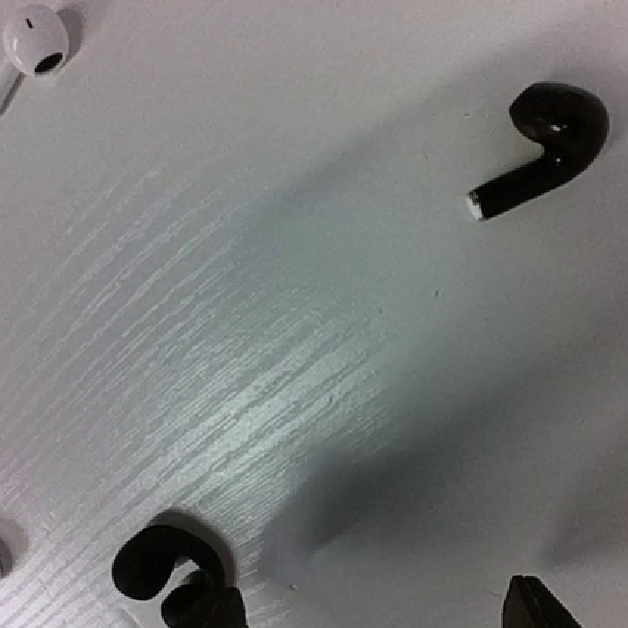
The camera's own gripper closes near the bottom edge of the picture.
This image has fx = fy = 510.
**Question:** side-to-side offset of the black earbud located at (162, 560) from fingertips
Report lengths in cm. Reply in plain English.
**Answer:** In the left-right direction, the black earbud located at (162, 560) is displaced from the claw by 4.6 centimetres left.

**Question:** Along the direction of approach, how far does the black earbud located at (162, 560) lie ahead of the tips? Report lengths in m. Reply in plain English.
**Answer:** The forward offset of the black earbud located at (162, 560) from the gripper's fingertips along the tool axis is 0.010 metres.

